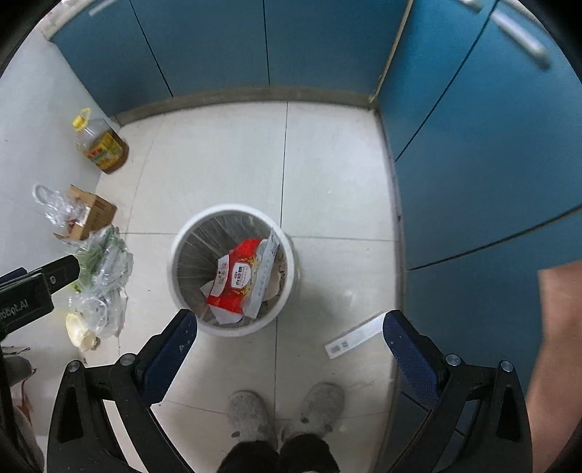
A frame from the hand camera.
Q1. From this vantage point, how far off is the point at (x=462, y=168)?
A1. 310 millimeters

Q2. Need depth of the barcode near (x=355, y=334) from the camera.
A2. 600 millimeters

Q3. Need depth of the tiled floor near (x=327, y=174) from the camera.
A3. 722 millimeters

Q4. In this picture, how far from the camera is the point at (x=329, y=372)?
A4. 585 millimeters

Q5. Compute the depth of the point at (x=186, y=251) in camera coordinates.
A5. 426 millimeters

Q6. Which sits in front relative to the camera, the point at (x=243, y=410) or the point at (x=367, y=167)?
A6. the point at (x=243, y=410)

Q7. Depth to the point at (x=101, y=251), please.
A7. 579 millimeters

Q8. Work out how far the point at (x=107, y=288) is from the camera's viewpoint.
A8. 562 millimeters

